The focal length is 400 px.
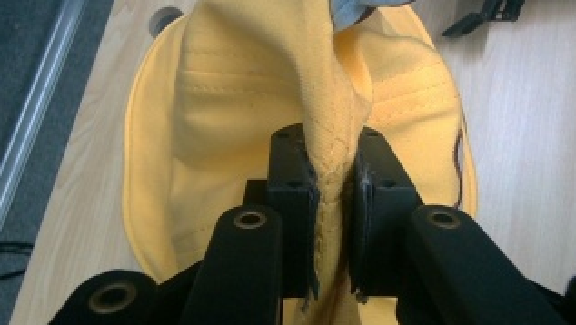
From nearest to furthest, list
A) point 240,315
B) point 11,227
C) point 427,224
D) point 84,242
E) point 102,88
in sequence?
point 240,315
point 427,224
point 84,242
point 102,88
point 11,227

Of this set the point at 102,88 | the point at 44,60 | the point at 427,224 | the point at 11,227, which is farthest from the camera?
the point at 44,60

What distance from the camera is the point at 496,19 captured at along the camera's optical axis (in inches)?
15.78

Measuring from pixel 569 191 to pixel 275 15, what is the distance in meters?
0.431

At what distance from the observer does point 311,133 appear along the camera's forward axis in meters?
0.092

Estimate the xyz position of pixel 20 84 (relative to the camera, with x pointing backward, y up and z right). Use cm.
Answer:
(-125.3, 25.3, -86.3)

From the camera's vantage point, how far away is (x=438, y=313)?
63 millimetres

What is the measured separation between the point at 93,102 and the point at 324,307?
0.498 metres

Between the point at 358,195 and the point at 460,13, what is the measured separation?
0.450 m

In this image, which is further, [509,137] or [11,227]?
[11,227]

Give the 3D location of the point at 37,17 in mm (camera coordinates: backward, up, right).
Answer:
(-1290, 487, -841)

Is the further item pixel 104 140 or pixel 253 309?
pixel 104 140

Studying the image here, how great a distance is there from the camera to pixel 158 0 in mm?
516

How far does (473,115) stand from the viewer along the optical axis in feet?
1.417

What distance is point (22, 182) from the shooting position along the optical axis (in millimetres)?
1189

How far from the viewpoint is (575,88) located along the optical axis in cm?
42.1

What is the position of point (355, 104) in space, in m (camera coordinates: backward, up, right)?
(-0.099, 0.015, 0.017)

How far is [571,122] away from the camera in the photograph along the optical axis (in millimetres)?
416

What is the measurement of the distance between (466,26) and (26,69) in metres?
1.350

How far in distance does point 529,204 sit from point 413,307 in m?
0.403

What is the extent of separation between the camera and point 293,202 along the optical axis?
0.264 feet

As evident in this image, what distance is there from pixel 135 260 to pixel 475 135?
1.334 feet

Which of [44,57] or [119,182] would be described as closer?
[119,182]
